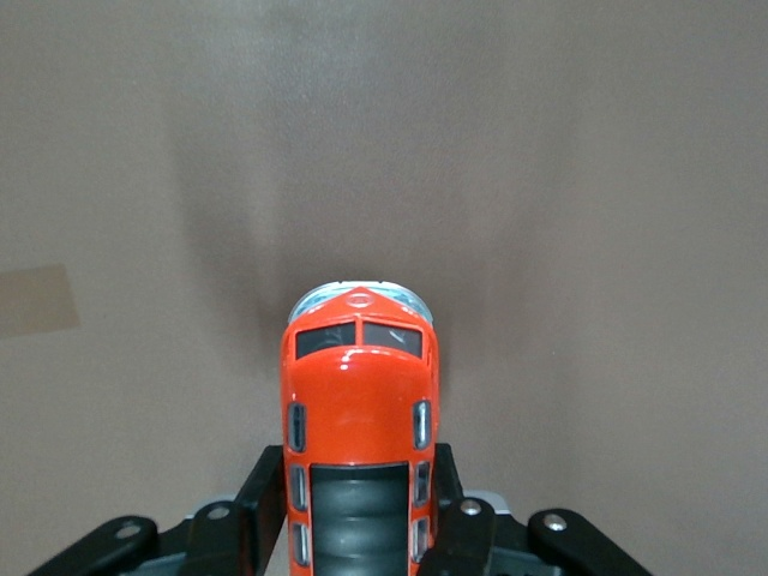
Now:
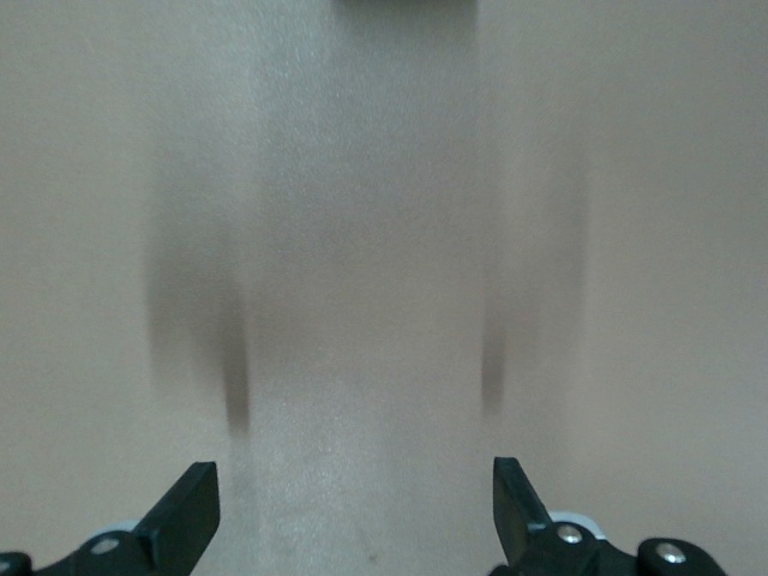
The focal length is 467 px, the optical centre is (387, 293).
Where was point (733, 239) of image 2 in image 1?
[670, 523]
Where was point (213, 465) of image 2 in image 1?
on the gripper
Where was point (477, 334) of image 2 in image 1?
out of view
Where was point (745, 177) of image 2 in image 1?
[680, 474]
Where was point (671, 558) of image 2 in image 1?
on the gripper
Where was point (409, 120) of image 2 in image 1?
hidden
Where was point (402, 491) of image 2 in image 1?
out of view
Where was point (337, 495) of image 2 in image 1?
out of view
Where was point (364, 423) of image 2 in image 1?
out of view
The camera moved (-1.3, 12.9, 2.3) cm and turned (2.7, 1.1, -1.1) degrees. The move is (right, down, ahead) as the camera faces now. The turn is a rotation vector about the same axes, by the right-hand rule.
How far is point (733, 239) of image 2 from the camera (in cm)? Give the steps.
Match in image 1: (670, 523)
Lens distortion: small
With the camera's turn undone = (670, 523) rotated by (-2.7, -1.1, 1.1) degrees = (660, 554)
Shift in y = 554 − 239 = 315 px
Pixels from centre = 554 − 293 = 261 px
Depth = (focal length × move down − pixels from centre × move ahead) / shift = (467 × 12.9 − 261 × 2.3) / 315 = (6024.3 − 600.3) / 315 = 5424 / 315 = 17.2 cm
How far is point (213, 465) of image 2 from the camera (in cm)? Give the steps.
Match in image 1: it moves with the camera, so can't triangulate
Depth by eye ≈ 14.7 cm
